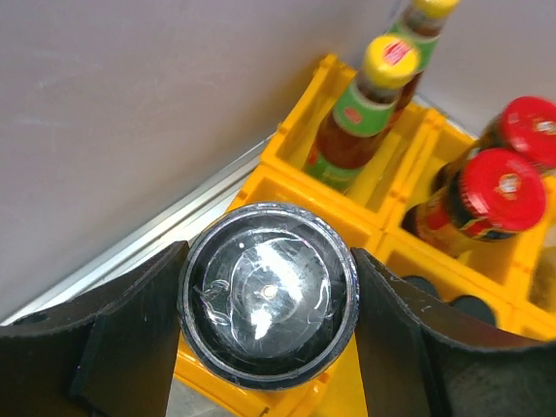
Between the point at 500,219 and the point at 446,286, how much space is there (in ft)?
0.248

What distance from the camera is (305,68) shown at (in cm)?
37.6

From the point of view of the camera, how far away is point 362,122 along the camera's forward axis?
0.270m

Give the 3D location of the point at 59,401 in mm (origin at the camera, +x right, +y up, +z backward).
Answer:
(-37, -33, -65)

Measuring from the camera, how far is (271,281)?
129 mm

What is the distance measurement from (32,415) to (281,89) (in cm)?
35.0

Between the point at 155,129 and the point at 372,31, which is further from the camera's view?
the point at 372,31

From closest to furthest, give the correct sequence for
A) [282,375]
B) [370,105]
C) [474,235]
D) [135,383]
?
[135,383], [282,375], [370,105], [474,235]

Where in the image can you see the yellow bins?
[299, 148]

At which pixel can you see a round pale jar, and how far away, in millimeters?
(267, 299), 127 millimeters

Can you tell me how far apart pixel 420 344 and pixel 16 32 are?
0.638 ft

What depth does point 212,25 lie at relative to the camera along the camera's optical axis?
24.1cm

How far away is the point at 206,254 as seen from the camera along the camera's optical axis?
13.2 cm

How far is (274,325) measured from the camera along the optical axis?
0.411 ft

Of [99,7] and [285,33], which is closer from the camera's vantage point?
[99,7]

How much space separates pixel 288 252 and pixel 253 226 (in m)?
0.015

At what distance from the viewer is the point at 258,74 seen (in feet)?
1.057

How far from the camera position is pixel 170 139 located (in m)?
0.307

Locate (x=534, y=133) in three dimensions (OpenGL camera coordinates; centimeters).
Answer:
(20.1, 5.9, -29.0)
